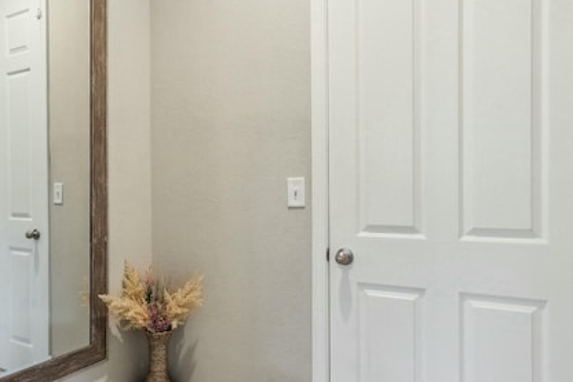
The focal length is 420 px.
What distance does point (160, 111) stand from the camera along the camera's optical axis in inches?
76.5

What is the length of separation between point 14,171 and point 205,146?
2.51 ft

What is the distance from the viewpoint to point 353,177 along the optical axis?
5.23 ft

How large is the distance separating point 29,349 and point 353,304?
1.19 m

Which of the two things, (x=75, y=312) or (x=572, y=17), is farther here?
(x=75, y=312)

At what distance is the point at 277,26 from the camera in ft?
5.61

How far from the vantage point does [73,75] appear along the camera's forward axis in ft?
5.23

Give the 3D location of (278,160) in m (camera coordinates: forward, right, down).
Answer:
(1.72, -0.04, -0.12)

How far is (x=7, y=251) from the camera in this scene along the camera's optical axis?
138 centimetres

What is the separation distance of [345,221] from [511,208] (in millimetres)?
530

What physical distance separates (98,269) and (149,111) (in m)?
0.78

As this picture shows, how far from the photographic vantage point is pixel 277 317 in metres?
1.72

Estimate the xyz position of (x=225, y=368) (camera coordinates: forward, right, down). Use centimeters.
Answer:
(182, -28, 78)

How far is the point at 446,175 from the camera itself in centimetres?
148

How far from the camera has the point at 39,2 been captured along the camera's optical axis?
147 centimetres

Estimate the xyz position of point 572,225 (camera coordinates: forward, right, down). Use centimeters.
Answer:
(135, 84, 10)

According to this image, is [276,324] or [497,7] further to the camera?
[276,324]

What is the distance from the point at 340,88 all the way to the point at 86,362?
4.81ft

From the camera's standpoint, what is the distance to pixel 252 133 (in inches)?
69.4

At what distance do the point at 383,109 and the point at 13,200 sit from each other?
1363 mm
